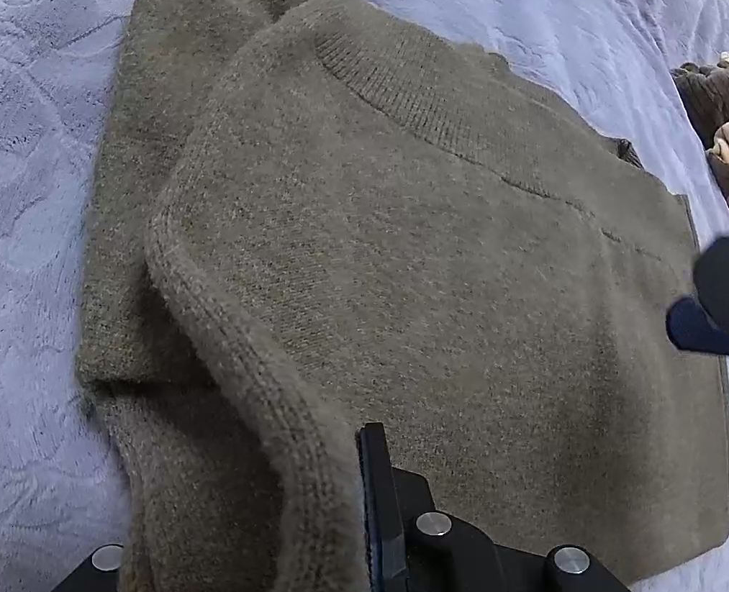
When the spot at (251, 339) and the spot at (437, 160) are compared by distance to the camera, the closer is the spot at (251, 339).
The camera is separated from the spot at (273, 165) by 0.133 m.
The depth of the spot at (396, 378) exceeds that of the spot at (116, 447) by 0.036 m.
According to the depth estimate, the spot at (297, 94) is 0.145 m from the camera.
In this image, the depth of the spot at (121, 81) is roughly 0.124 m.
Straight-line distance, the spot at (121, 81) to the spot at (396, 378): 0.138 m.
